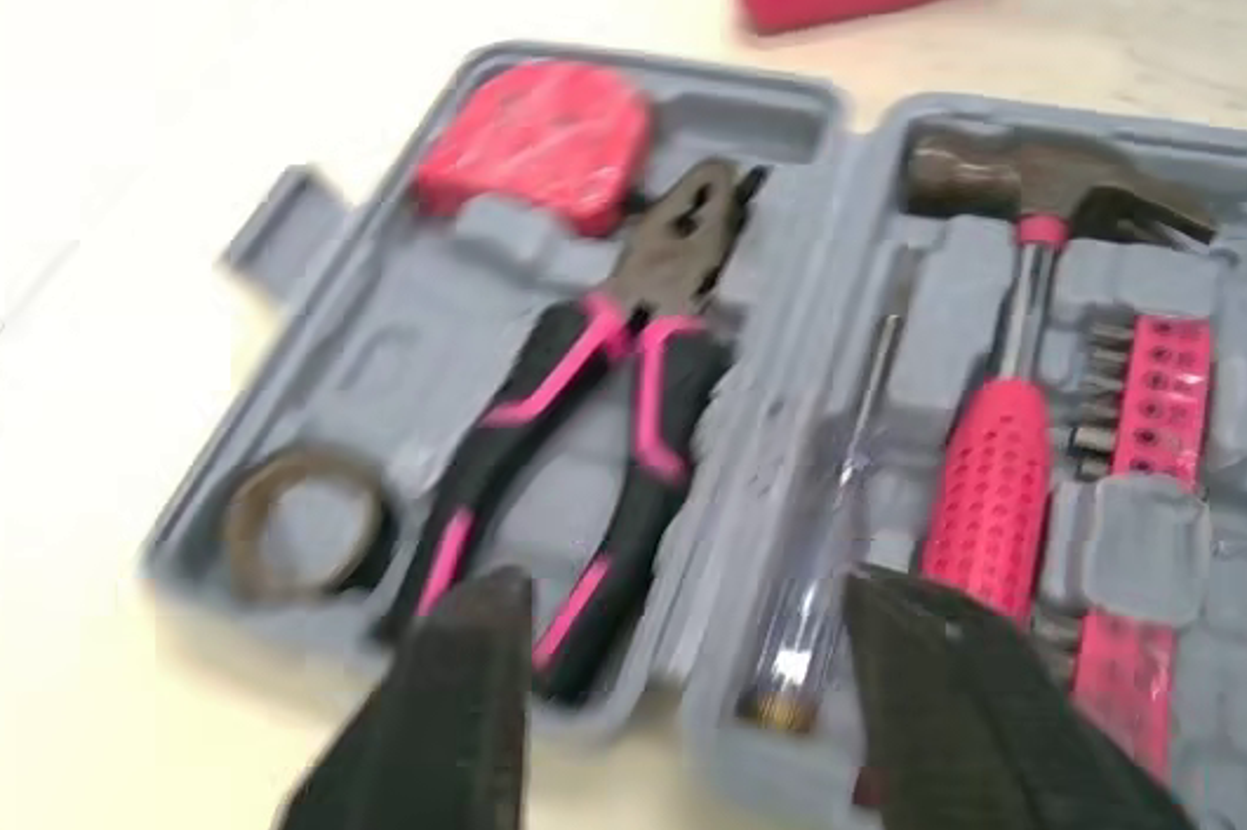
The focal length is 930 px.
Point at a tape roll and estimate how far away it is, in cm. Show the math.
Position in the image: (307, 466)
Opposite edges: (221, 530), (392, 514)
Size in pixels = √((392 − 221)² + (530 − 514)²) = 172 px
True size ≈ 4.1 cm
Distance = focal length × true size / size in pixels = 930 × 4.1 / 172 = 22.2 cm
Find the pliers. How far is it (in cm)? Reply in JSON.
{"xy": [641, 316], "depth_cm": 23.2}
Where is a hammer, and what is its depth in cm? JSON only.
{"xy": [1059, 191], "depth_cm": 23.0}
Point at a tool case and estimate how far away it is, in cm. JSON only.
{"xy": [410, 309], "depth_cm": 24.7}
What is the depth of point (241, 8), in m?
0.346
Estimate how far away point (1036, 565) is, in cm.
18.9
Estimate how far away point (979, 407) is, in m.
0.203
